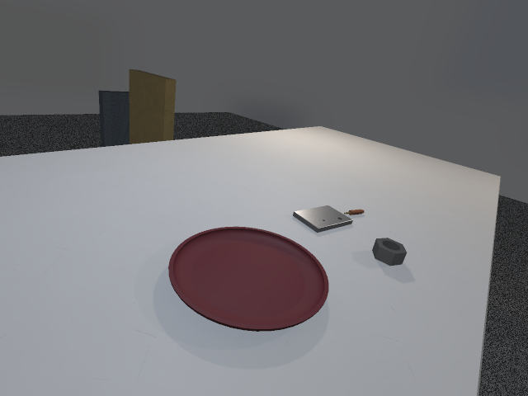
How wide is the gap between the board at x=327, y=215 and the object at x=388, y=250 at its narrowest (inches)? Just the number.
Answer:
2.7
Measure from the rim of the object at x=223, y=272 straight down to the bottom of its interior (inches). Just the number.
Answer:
0.4
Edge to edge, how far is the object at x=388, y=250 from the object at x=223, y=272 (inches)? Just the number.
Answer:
4.1
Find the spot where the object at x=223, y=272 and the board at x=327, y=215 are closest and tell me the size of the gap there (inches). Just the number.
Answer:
2.9
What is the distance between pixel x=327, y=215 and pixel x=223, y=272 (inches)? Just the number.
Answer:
9.5
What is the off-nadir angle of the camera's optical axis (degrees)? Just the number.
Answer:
67
